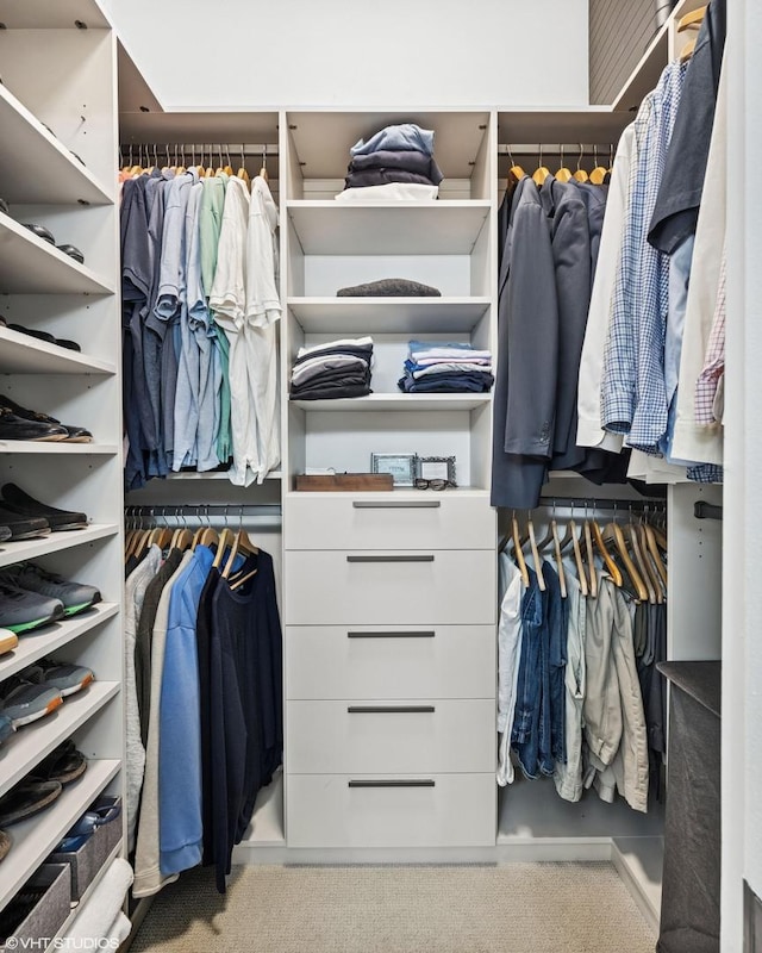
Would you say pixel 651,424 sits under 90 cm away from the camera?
No.
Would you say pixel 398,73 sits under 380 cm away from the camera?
Yes.
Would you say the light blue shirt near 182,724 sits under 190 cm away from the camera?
Yes.
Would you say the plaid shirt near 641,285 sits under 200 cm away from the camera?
Yes.
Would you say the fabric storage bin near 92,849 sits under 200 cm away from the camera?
Yes.
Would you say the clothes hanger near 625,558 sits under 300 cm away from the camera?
Yes.
